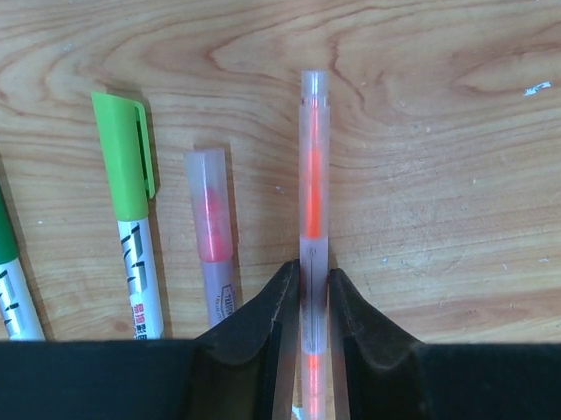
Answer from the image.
**Question:** Would a person facing the camera need to reach to their left to get the light-green capped pen @ (128, 220)?
a) yes b) no
**Answer:** b

**Question:** Suppose a light puff of air blows the light-green capped pen @ (128, 220) slightly toward the camera's left. Do the light-green capped pen @ (128, 220) and the orange pen @ (314, 160) end up closer together or further apart?
a) closer together b) further apart
**Answer:** b

**Question:** In the camera's view, should the gripper head left or right to get from the orange pen @ (314, 160) to the red pen @ (213, 235)?
a) left b) right
**Answer:** a

